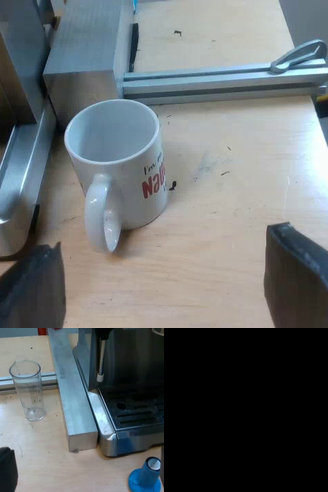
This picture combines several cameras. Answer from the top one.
I'd like to know the width of the white mug seen at column 118, row 171.
73 mm
What's the length of the vector from the thick metal block seen at column 81, row 48 to the white mug seen at column 118, row 171?
202 mm
Which is at less depth: the white mug seen at column 118, row 171 or the small lever seen at column 299, row 55?
the white mug
How much does the white mug seen at column 118, row 171 measure along its longest side?
121 mm
